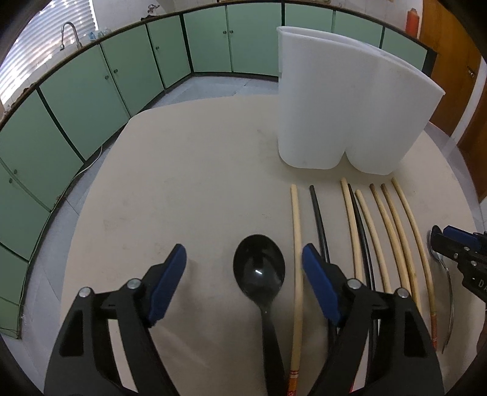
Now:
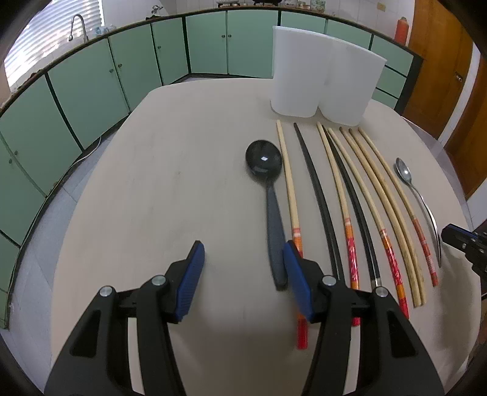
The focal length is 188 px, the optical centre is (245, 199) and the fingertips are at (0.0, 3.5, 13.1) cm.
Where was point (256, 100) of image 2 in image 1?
[257, 133]
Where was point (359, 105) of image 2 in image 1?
[399, 152]
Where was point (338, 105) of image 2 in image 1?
[372, 153]
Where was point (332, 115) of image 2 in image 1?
[362, 164]
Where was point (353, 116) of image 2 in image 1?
[388, 165]
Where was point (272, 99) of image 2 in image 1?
[281, 139]
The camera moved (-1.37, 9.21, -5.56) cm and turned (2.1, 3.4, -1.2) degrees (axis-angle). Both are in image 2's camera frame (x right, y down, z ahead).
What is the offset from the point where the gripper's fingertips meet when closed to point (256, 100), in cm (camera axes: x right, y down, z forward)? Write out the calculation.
Match in image 1: (257, 133)
Lens distortion: too large to triangulate
Depth by eye ≈ 26.1 cm
Right of the camera ≈ 1.7 cm
Down from the camera ≈ -15.5 cm
From the fingertips = (right, down, depth) - fingertips = (1.7, -15.5, 26.1) - (0.0, 3.5, 13.1) = (1.7, -19.0, 13.0) cm
Between the fingers? no
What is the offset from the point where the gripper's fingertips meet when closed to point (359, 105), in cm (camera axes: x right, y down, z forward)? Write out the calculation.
Match in image 1: (399, 152)
Lens distortion: too large to triangulate
Depth by eye ≈ 20.0 cm
Right of the camera ≈ 16.0 cm
Down from the camera ≈ -13.1 cm
From the fingertips = (right, down, depth) - fingertips = (16.0, -13.1, 20.0) - (0.0, 3.5, 13.1) = (16.0, -16.6, 6.9) cm
Between the fingers? no
